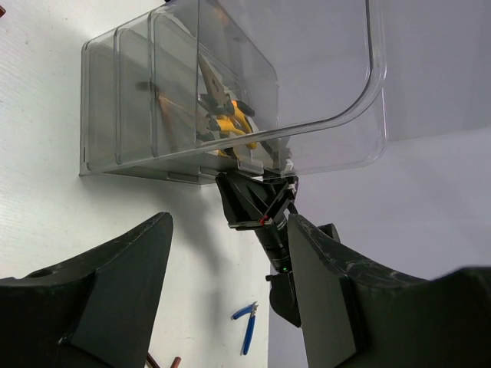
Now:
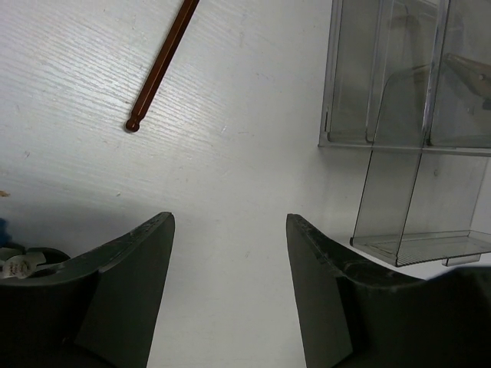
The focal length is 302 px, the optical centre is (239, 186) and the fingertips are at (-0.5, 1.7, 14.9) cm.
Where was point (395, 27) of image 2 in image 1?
[129, 78]
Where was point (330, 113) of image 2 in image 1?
[87, 146]
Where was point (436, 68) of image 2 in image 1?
[154, 103]
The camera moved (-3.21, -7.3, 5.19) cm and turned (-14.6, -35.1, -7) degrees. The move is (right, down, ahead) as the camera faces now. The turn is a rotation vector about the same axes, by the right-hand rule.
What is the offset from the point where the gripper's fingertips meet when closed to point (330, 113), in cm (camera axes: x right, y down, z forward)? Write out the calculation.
In image 1: (87, 146)
Lens distortion: small
Without the rotation = (87, 146) rotated by (14.6, 35.1, 7) degrees = (291, 62)
Parallax in y = 62 − 113 = -51 px
Pixels from centre = 62 − 186 = -124 px
Depth = (focal length × move down − pixels from centre × move ahead) / parallax = (302 × (-7.3) − (-124) × 5.19) / (-51) = (-2204.6 − (-643.56)) / (-51) = -1561.04 / (-51) = 30.6 cm
Right of the camera = (x − centre x) × depth / focal length = (330 − 239) × 30.6 / 302 = 9.2 cm
Down from the camera = (y − centre y) × depth / focal length = (113 − 186) × 30.6 / 302 = -7.4 cm
Offset = (right, down, depth) − fingertips = (9.2, -7.4, 30.6) − (-0.5, 1.7, 14.9) = (9.7, -9.1, 15.7) cm
Would closing now pinch that exact spot? no
